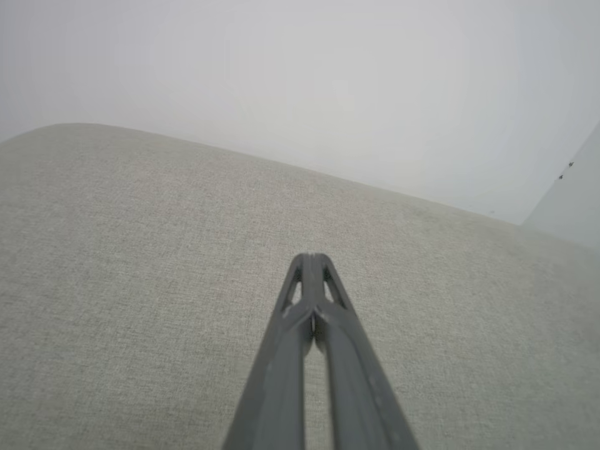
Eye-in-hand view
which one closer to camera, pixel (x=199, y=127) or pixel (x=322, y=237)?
Closer: pixel (x=322, y=237)
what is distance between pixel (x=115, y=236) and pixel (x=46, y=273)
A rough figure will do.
About 57mm, straight-line.
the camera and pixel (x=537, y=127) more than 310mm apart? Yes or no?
yes
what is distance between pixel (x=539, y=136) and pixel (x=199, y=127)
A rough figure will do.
Estimated: 769mm.
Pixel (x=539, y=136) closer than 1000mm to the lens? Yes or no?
yes
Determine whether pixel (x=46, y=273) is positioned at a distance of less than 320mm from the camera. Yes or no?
yes
